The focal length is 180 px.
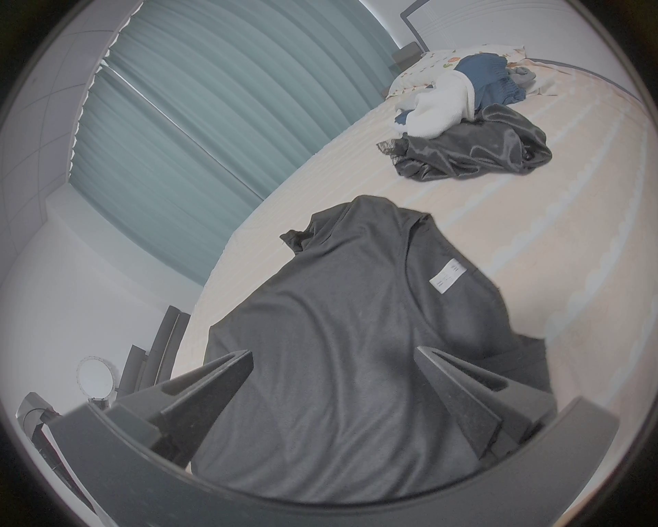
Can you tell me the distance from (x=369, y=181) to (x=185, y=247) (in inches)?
90.33

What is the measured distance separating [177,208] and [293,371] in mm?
2081

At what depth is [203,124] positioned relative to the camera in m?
0.998

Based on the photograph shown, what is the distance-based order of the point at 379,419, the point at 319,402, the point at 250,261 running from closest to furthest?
the point at 379,419 → the point at 319,402 → the point at 250,261

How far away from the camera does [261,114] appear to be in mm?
1049

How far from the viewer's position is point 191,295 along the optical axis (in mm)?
2040

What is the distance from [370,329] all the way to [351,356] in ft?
0.111

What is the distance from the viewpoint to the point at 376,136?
1.658 ft

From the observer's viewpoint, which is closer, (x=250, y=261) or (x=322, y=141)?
(x=250, y=261)

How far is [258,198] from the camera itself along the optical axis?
4.979 feet

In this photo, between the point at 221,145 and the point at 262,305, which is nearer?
the point at 262,305

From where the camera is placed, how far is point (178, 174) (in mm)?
1221

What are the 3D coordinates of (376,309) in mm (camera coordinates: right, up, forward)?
(50, -48, 179)

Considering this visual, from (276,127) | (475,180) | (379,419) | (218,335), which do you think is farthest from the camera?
(276,127)

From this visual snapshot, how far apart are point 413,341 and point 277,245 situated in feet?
1.403

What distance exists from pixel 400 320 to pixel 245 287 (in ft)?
1.451

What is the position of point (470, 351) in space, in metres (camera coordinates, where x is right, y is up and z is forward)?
(0.107, -0.065, 0.102)

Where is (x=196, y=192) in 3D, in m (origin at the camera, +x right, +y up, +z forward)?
(-1.253, 0.676, 1.378)

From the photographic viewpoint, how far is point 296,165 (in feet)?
4.478

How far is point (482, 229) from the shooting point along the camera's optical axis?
0.485ft

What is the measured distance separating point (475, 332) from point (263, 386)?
26.6 centimetres

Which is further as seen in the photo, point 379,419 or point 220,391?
point 379,419

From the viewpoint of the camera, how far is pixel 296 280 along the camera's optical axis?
1.001ft
